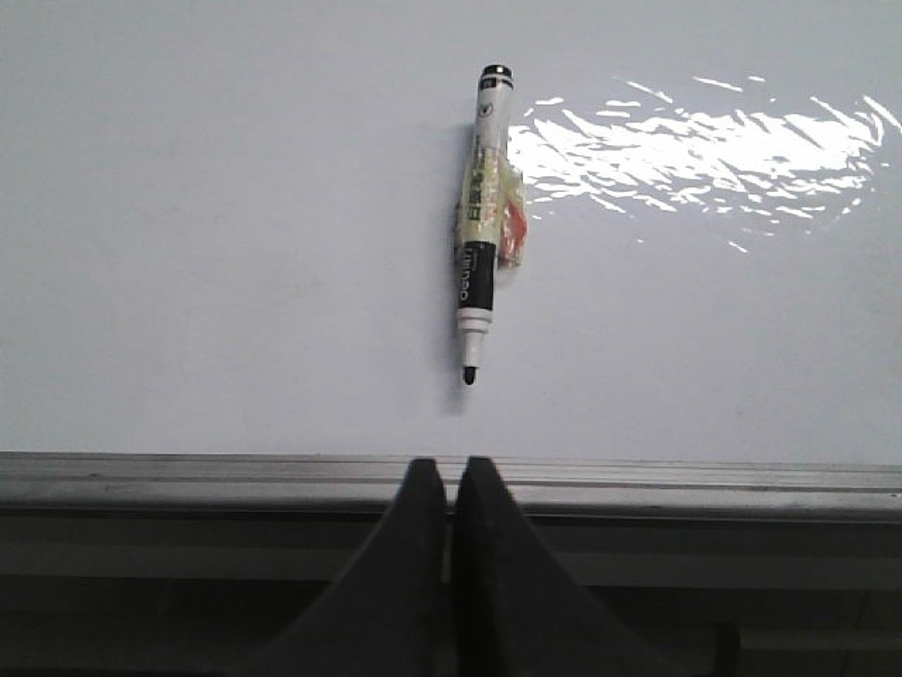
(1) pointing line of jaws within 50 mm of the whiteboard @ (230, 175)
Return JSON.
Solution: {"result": false}
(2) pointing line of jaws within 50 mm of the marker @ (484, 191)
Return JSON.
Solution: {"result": true}
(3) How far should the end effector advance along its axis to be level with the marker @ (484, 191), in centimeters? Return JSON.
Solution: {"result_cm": 18.5}
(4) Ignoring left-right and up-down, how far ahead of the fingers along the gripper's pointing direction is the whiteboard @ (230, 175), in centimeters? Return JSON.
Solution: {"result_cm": 21.7}
